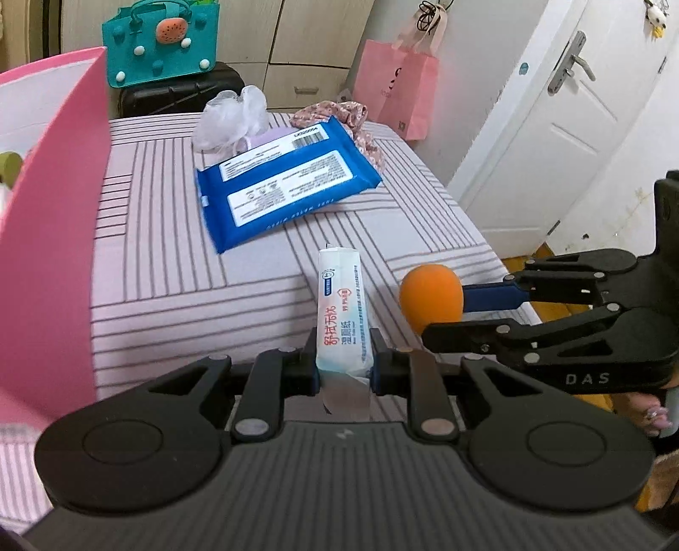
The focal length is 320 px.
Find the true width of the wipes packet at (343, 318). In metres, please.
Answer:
0.021 m
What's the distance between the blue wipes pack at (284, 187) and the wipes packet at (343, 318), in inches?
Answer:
5.0 in
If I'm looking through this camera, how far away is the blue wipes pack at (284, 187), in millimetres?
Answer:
220 mm
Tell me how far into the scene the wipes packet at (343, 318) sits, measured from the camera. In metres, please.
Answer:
0.128 m
